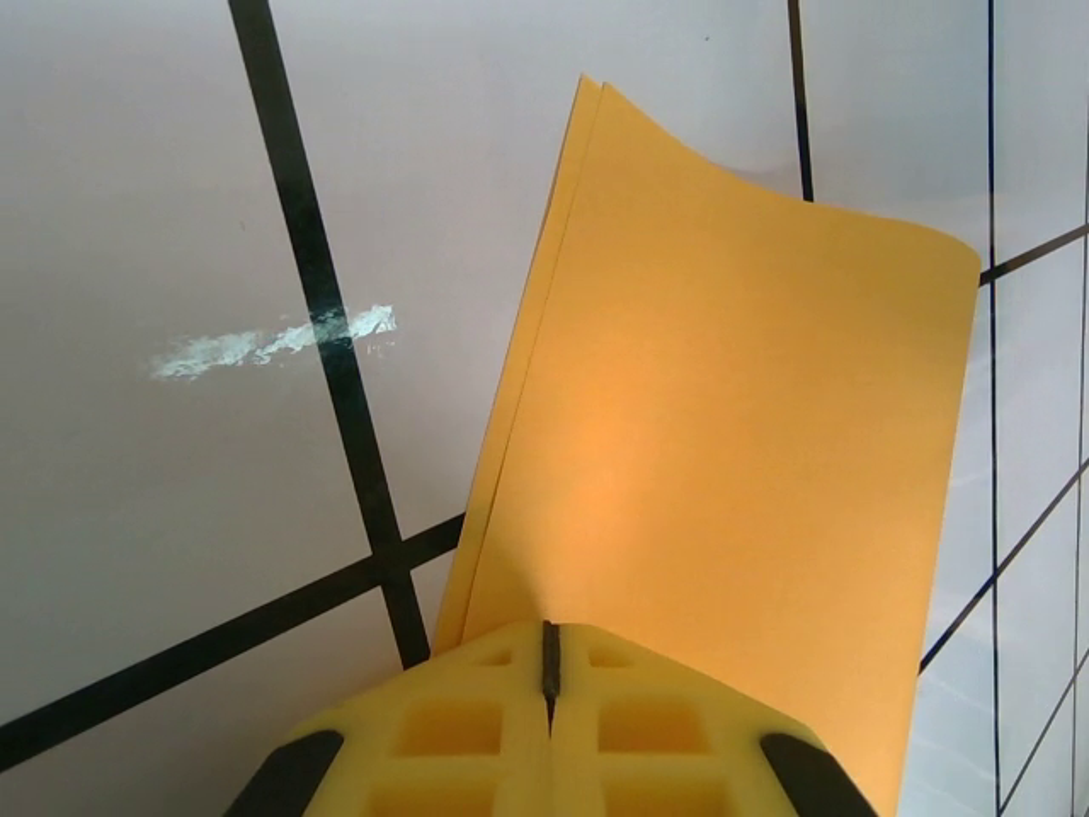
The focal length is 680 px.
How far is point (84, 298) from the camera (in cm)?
5.9
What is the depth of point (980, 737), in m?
0.23
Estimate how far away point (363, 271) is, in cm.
7.5
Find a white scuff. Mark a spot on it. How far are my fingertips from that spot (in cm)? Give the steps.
Where the fingertips would meet: at (551, 657), depth ≈ 9.4 cm
White scuff: at (194, 356), depth ≈ 6.5 cm
Ahead = object depth − fingertip depth = 6.5 − 9.4 = -2.9 cm
Right of the fingertips ≈ -3.5 cm
Down from the fingertips ≈ -4.0 cm
Straight-line distance = √(ahead² + right² + down²) = √((-2.9)² + (-3.5)² + (-4.0)²) = 6.1 cm
